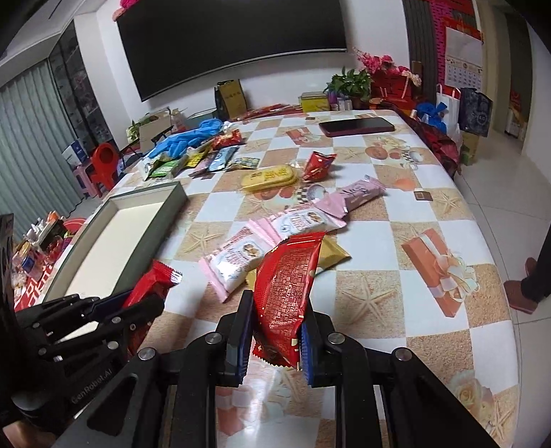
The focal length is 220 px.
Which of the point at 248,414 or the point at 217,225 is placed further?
the point at 217,225

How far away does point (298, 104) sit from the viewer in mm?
1467

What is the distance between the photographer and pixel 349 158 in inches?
13.19

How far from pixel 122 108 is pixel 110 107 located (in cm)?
15.4

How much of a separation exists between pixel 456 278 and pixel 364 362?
17.3 cm

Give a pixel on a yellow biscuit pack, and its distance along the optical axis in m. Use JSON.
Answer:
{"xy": [269, 177], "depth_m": 0.306}

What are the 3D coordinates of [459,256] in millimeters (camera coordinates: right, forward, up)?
(191, 169, -30)

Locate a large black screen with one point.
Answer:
(234, 41)

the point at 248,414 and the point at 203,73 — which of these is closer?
the point at 248,414

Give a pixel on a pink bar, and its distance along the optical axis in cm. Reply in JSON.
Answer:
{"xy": [359, 193], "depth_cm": 24.1}

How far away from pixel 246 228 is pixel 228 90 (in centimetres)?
153.5

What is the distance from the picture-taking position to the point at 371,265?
19.1cm

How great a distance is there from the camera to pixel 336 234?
0.23 metres

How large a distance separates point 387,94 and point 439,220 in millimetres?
1403

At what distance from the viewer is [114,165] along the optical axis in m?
1.83

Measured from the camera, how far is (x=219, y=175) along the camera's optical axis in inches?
14.65

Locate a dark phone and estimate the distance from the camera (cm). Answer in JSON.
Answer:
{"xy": [357, 127], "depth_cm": 40.9}

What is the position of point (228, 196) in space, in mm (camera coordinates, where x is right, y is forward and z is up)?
(-69, 317, 40)

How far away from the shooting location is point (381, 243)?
206mm

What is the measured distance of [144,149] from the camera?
161.6 centimetres

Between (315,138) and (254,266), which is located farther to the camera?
(315,138)
